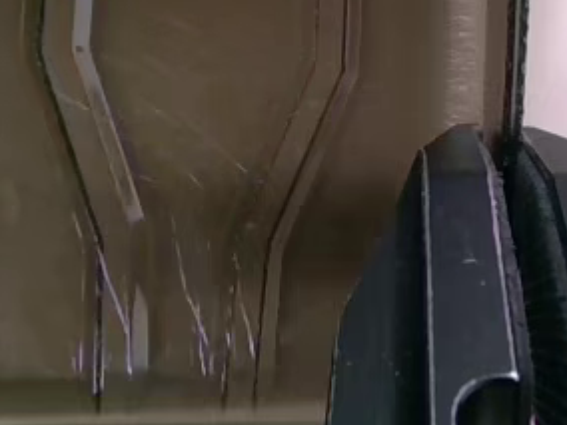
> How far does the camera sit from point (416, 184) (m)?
~0.081 metres.
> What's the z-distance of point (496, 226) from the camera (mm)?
~70 millimetres.
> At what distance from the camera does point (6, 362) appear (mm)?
~101 millimetres.
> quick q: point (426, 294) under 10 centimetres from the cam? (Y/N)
Y.
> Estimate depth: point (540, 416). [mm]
~67 millimetres.
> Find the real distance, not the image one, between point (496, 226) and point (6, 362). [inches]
~2.5 inches.
